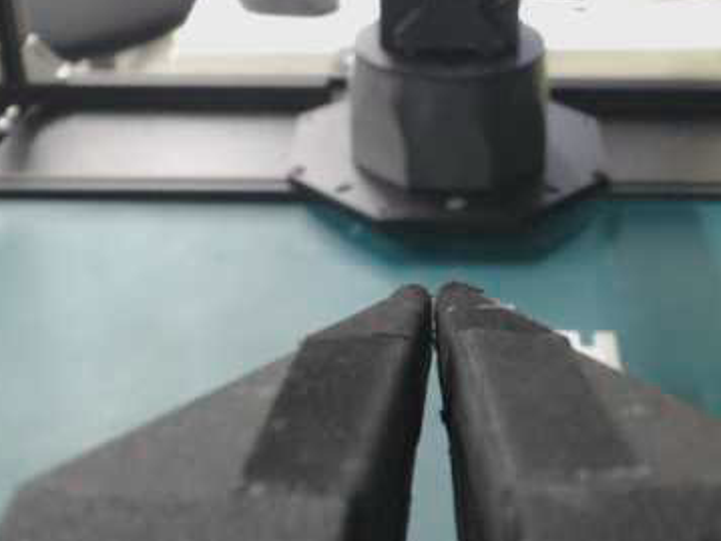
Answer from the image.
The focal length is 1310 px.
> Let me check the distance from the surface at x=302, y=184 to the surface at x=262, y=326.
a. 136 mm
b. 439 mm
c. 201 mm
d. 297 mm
a
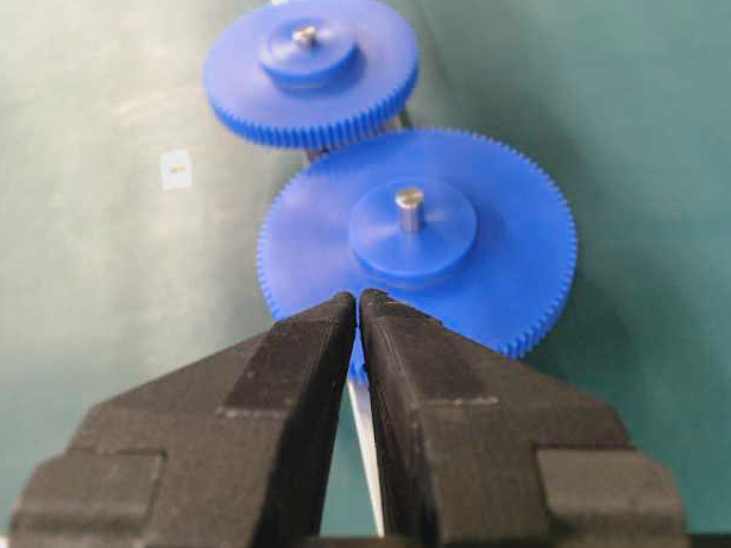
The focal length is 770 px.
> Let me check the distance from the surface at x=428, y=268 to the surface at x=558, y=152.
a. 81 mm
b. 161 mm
b
